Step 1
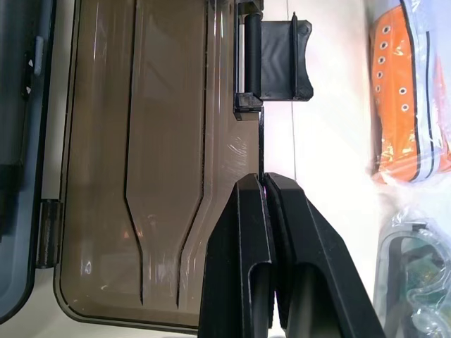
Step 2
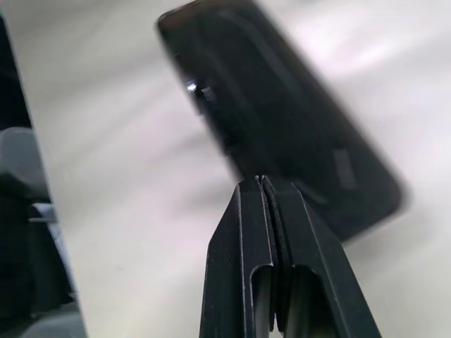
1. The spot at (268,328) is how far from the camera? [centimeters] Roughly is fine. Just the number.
6
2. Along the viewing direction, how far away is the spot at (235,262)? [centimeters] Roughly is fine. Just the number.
6
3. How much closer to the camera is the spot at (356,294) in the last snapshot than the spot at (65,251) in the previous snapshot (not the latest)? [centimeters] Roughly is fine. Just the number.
8
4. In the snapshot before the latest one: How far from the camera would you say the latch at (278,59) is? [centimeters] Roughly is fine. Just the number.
10
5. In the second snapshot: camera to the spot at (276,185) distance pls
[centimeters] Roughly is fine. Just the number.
8
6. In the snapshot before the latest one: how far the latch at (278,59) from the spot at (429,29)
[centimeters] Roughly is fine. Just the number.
29
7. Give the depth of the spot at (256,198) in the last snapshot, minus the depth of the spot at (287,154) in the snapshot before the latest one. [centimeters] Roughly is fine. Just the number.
-18
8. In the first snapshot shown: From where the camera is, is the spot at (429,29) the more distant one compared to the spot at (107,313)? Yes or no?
yes
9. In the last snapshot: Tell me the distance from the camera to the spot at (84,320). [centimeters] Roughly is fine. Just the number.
16
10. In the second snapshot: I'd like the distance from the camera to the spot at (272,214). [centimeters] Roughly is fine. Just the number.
7
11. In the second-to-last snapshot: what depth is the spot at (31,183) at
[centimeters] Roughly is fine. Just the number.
12
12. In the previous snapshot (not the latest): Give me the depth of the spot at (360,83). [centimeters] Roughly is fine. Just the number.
34
